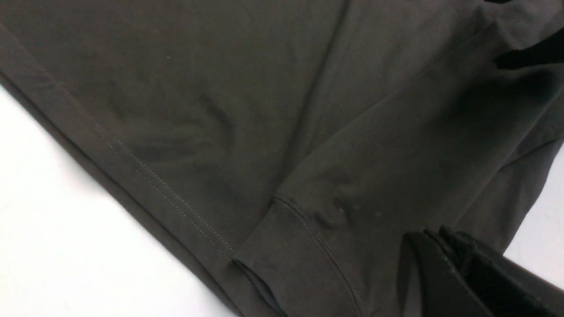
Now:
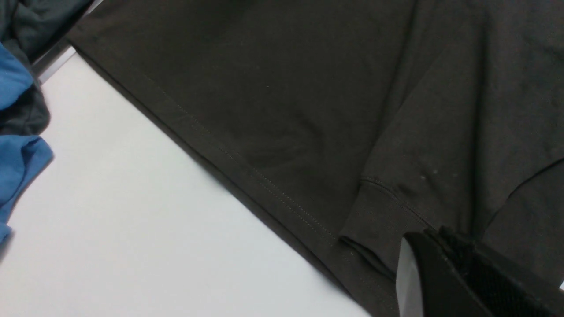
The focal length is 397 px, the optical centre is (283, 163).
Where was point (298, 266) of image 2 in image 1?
[187, 288]
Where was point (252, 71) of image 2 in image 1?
[149, 35]
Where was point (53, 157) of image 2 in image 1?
out of view
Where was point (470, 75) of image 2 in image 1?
[402, 78]
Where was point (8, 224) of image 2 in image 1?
out of view
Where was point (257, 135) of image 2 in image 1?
[149, 119]
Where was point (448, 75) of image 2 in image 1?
[379, 74]
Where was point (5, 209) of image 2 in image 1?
out of view
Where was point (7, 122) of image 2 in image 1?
out of view
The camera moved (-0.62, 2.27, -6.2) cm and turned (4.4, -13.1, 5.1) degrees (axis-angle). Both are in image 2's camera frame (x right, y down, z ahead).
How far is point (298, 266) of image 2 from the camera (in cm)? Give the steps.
In image 1: (187, 288)
Lens distortion: small
With the camera's turn undone = (187, 288) rotated by (-4.4, 13.1, -5.1) degrees = (291, 323)
Shift in y = 323 - 266 = 57 px
Pixels from centre = 323 - 163 = 160 px
Depth = (focal length · move down - pixels from centre · move ahead) / shift = (397 · 2.27 - 160 · (-6.2)) / 57 = (901.19 - (-992)) / 57 = 1893.19 / 57 = 33.2 cm
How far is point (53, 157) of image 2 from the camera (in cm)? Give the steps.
In image 1: out of view, so can't triangulate
Estimated depth ≈ 38.1 cm
